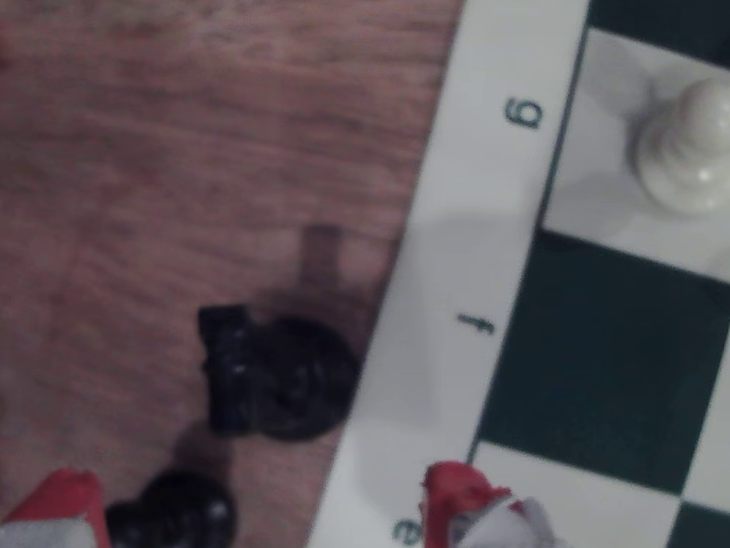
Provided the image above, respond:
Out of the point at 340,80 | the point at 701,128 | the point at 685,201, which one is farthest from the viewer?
the point at 340,80

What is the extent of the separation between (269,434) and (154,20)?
0.087 m

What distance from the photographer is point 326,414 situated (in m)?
0.149

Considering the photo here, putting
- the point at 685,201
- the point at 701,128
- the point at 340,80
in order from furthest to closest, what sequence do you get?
1. the point at 340,80
2. the point at 685,201
3. the point at 701,128

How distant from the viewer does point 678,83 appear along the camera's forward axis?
149mm

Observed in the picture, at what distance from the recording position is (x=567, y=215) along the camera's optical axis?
15.1cm

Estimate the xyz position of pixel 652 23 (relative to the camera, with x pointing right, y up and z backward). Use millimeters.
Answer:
(53, 46, -151)

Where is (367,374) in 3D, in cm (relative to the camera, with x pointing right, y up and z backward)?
(0.0, -1.7, -15.5)

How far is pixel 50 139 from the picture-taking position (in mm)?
176

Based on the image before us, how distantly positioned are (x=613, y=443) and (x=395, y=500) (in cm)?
3.9

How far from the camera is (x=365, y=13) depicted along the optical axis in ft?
0.538

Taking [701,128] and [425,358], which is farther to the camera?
[425,358]

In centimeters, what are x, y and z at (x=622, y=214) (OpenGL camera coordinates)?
(4.4, 1.0, -14.9)

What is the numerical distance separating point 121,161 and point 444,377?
75mm

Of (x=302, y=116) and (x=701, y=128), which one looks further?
(x=302, y=116)

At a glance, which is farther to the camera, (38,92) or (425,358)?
(38,92)

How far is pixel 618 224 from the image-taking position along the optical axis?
0.149 meters

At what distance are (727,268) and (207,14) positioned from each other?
0.359ft

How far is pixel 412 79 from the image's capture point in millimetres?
160

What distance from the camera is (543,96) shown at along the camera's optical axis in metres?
0.154

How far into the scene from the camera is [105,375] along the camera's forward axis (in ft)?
0.547

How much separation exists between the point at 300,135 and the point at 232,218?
20 millimetres
